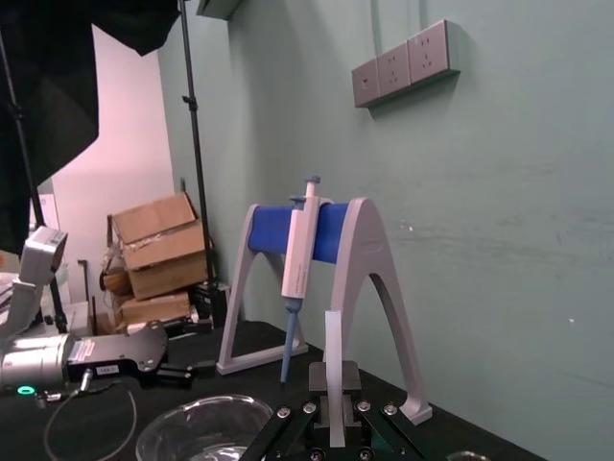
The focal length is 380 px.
depth of the spot at pixel x=57, y=166 (cm): 112.6
the spot at pixel x=275, y=332 camera depth (cm): 80.7
farther item, the spot at pixel x=484, y=179 vs the spot at pixel x=366, y=230: spot at pixel x=484, y=179
lens-to-spot at pixel x=543, y=344 distance (cm): 61.9
the spot at pixel x=274, y=159 camera range (cm): 130.9
estimated depth of the spot at pixel x=267, y=273 (cm): 153.7
